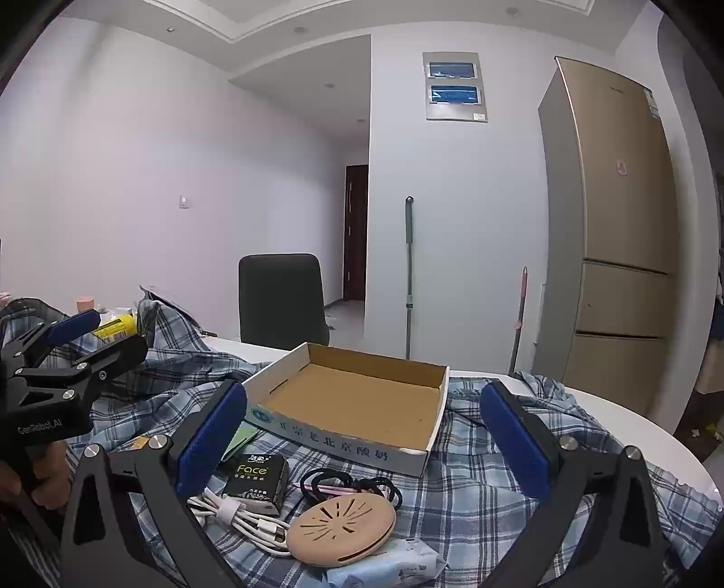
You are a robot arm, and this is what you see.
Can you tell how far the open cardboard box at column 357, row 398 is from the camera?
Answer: 37.9cm.
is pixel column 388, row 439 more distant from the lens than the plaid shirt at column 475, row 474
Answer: Yes.
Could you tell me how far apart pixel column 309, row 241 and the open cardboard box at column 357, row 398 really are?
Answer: 317.9cm.
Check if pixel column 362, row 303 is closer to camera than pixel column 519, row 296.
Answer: No.
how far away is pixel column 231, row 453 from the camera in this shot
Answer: 24.0cm.
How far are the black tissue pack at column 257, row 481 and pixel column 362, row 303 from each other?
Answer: 416.1cm.
